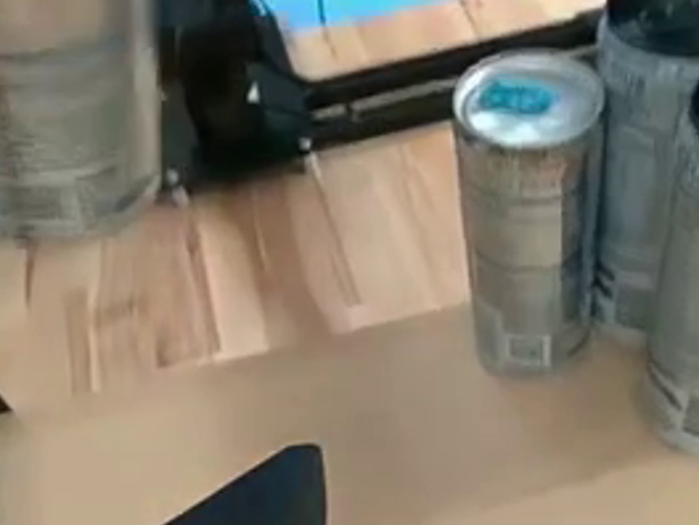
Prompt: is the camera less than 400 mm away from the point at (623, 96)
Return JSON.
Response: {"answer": true}

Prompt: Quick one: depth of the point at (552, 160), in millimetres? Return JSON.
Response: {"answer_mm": 285}

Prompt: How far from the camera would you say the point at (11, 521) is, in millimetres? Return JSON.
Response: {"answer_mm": 373}

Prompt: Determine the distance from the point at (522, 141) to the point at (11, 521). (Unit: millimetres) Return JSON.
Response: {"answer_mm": 260}

